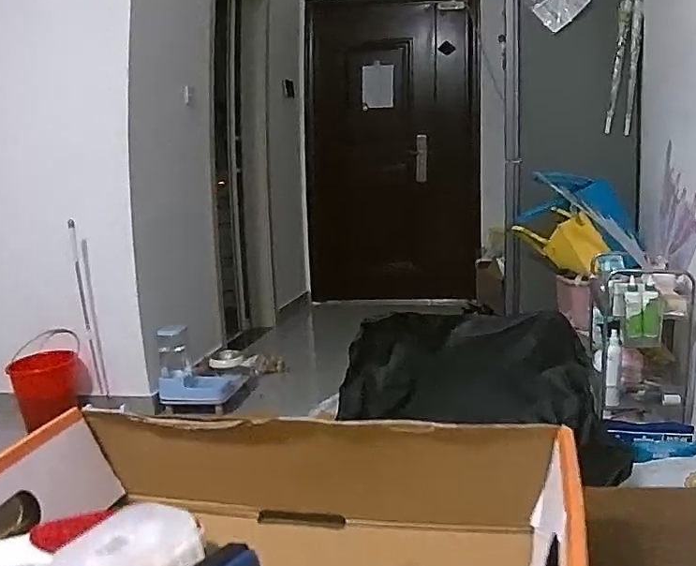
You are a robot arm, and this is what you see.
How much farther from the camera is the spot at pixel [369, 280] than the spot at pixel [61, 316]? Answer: 6.6 feet.
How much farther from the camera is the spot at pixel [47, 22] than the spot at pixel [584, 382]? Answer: 4.2 feet.
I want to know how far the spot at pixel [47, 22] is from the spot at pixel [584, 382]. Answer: 8.4 feet.
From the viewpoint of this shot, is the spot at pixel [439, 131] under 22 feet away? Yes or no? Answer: Yes.
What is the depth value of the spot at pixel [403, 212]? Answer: 15.4 feet.
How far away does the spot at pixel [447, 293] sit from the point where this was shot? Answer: 15.5 feet.
